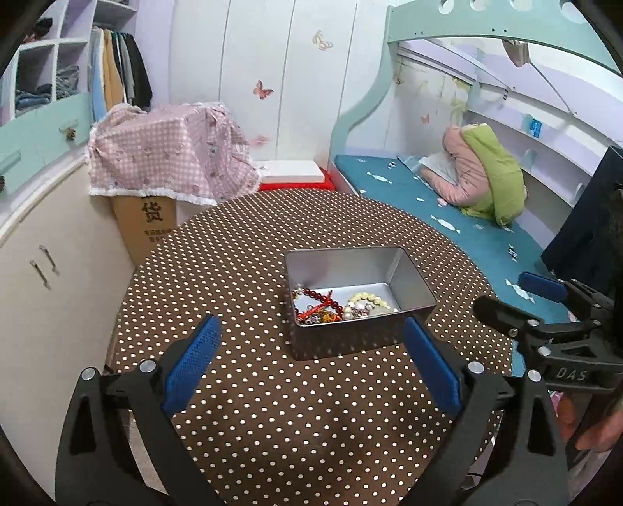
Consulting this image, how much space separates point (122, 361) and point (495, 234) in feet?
4.981

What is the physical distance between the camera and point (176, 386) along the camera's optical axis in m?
0.065

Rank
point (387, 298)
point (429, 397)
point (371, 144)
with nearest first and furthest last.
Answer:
point (429, 397) < point (387, 298) < point (371, 144)

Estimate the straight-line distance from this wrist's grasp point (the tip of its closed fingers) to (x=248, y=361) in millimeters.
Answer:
130

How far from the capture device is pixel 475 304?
13.0cm

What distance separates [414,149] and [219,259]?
1.820 m

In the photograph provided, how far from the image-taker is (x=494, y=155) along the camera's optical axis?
3.279ft

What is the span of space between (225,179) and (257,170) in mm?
225

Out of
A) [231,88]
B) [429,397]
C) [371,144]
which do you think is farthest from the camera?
[371,144]

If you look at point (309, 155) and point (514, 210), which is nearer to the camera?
point (514, 210)

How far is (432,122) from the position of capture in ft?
4.948

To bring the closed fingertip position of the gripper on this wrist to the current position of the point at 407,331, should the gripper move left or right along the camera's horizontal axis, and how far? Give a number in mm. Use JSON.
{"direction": "right", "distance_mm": 48}

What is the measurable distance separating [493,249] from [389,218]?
0.883 m

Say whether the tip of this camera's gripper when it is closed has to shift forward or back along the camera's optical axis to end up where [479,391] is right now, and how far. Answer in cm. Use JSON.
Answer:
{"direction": "back", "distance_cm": 7.8}

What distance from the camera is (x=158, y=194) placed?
807mm

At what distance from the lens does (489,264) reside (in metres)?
0.837

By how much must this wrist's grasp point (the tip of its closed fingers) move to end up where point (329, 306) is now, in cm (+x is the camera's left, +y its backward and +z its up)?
(-2.2, -14.9, -3.2)

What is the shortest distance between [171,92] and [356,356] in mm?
1643

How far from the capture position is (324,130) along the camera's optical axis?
1480 millimetres

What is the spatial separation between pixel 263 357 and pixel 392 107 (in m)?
1.752

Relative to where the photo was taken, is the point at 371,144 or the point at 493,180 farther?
the point at 371,144

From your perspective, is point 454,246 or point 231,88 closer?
point 454,246

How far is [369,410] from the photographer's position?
0.184 m

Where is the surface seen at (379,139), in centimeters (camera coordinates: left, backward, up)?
(-49.4, -156.7, 81.2)

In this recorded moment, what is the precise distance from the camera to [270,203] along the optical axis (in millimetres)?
456

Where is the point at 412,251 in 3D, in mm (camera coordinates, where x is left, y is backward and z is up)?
(-171, -381, -1)

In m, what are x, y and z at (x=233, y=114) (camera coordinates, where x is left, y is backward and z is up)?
(0.494, -1.283, 0.865)
